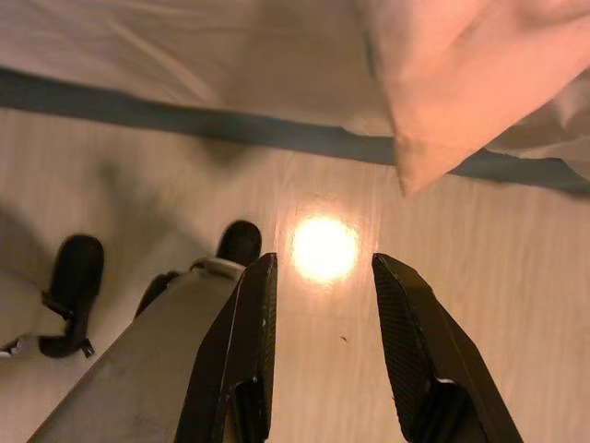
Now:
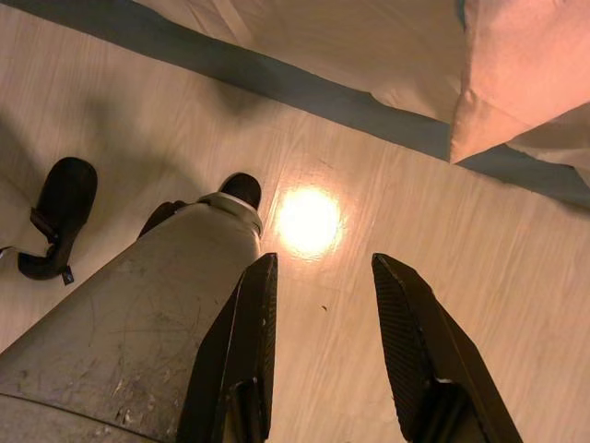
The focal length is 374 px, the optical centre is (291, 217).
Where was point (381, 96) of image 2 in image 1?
[353, 128]
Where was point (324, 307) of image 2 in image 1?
[343, 338]
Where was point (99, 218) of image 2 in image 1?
[110, 287]
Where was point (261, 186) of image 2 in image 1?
[260, 230]
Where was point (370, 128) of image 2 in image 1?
[354, 156]
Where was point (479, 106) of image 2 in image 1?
[414, 145]
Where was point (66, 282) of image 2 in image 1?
[87, 355]
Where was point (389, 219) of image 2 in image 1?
[392, 238]
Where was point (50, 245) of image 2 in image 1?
[66, 321]
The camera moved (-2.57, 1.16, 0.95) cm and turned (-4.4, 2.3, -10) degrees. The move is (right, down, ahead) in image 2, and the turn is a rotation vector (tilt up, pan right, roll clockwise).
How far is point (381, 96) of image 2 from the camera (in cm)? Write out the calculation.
In image 1: (353, 128)
Lens distortion: small
With the camera's turn undone = (353, 128) rotated by (4.4, -2.3, 10) degrees = (356, 109)
Shift in x = 356 - 381 = -25 px
Pixels from centre = 356 - 291 = 65 px
Depth = (focal length * move right - pixels from centre * move ahead) / shift = (374 * (-2.57) - 65 * 0.95) / (-25) = (-961.18 - 61.75) / (-25) = -1022.93 / (-25) = 40.9 cm
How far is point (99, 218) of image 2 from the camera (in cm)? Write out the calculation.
In image 1: (110, 287)
Lens distortion: small
With the camera's turn undone = (110, 287) rotated by (4.4, -2.3, 10) degrees = (86, 225)
Shift in x = 86 - 99 = -13 px
Pixels from centre = 86 - 291 = -205 px
Depth = (focal length * move right - pixels from centre * move ahead) / shift = (374 * (-2.57) - (-205) * 0.95) / (-13) = (-961.18 - (-194.75)) / (-13) = -766.43 / (-13) = 59.0 cm
